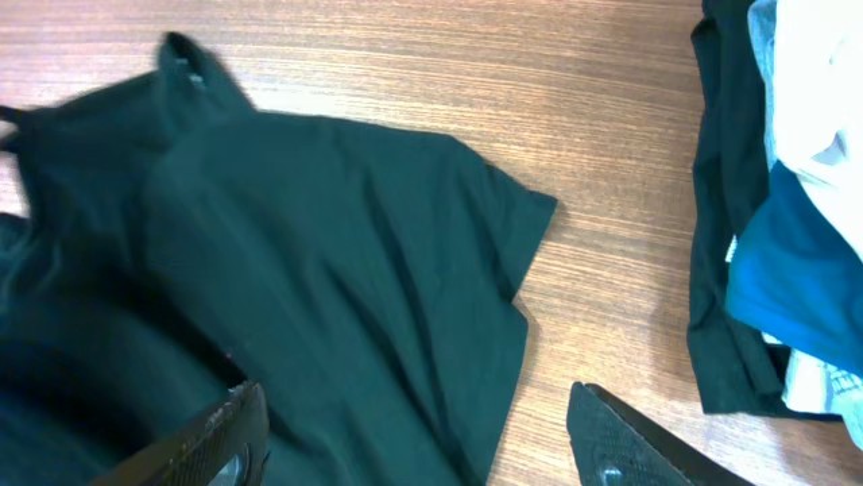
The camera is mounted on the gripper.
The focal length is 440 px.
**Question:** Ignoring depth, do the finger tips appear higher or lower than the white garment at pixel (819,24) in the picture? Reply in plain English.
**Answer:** In the picture, the finger tips appear lower than the white garment at pixel (819,24).

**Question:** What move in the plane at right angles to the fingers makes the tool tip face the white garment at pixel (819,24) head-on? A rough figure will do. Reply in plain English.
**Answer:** Translate 165 millimeters to the right and 78 millimeters up.

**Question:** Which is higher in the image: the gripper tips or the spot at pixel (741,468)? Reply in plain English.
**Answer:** The gripper tips are higher in the image.

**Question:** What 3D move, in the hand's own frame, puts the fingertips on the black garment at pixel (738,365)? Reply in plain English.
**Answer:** In the end effector's frame, the offset from the fingertips to the black garment at pixel (738,365) is 173 millimeters to the right, 92 millimeters down and 121 millimeters forward.

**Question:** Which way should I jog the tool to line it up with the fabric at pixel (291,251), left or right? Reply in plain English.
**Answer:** Easy: left.

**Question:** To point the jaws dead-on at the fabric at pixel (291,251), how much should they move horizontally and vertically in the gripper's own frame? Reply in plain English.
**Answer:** In gripper coordinates, pointing the fingers straight at the fabric at pixel (291,251) calls for a shift of 107 millimeters to the left and 78 millimeters down.

